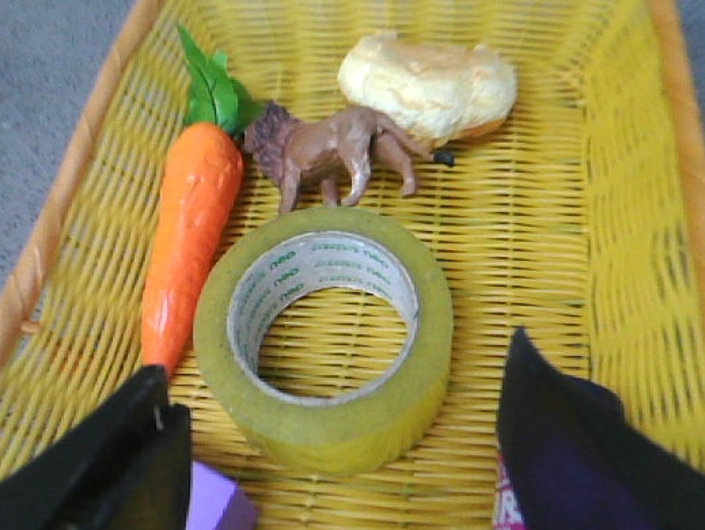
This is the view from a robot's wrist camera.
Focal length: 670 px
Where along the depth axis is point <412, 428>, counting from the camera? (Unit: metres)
About 0.281 m.
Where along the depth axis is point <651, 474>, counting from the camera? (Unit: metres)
About 0.078 m.
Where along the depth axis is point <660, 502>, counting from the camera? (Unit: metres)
About 0.073 m.
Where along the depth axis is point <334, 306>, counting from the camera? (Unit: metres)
About 0.346 m.
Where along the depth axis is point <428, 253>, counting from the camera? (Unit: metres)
About 0.295 m.
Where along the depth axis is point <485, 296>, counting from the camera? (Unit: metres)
About 0.338 m.
